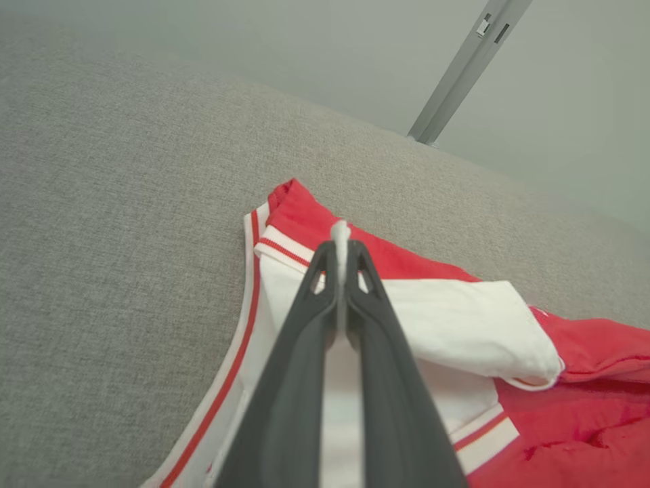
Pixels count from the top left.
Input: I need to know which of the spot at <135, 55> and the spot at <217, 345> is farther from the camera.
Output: the spot at <135, 55>
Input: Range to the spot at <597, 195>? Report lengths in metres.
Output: 0.855 meters
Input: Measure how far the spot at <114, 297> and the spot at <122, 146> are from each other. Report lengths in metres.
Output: 0.110 meters
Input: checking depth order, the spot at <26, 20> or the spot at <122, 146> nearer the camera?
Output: the spot at <122, 146>
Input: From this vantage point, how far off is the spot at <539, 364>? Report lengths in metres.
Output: 0.131 meters
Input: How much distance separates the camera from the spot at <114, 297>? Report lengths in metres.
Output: 0.153 meters
